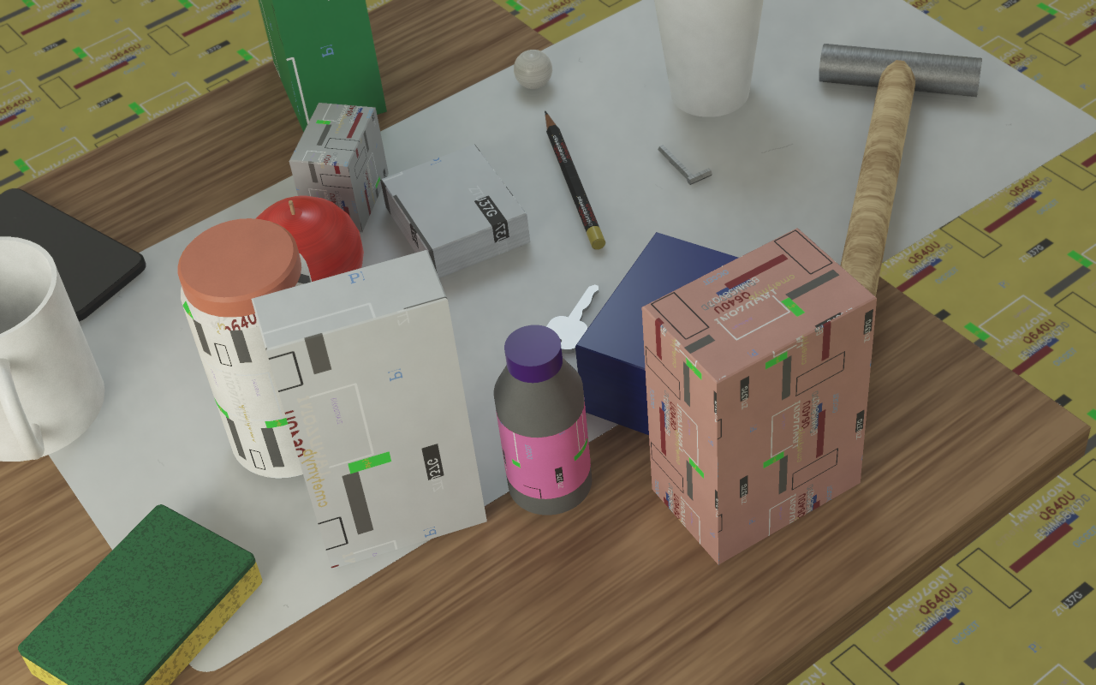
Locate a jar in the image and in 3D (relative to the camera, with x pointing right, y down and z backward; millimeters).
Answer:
[235, 335], at (-166, -4, -879)

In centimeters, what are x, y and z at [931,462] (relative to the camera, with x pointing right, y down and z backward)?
(21.8, 6.9, -94.4)

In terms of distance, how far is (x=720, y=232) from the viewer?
108.8 centimetres

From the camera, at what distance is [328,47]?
3.768ft

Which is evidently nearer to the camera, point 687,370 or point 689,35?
point 687,370

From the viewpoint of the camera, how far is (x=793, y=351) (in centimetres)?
81.8

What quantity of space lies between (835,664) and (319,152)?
1.080 metres

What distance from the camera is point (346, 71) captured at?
1.167 m

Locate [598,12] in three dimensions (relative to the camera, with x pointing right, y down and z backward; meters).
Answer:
(0.087, -0.563, -2.823)

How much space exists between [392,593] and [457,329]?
201mm

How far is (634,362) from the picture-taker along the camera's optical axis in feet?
3.070

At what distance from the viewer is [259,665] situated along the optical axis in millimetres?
887

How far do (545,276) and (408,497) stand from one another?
0.225 m

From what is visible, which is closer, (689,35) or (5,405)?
(5,405)

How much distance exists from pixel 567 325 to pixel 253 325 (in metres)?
0.232

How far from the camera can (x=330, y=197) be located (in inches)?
43.23

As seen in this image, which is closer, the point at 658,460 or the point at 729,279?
the point at 729,279

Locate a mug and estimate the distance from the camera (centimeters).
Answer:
(41, 358), 95.7 centimeters

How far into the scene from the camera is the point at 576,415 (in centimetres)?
89.4
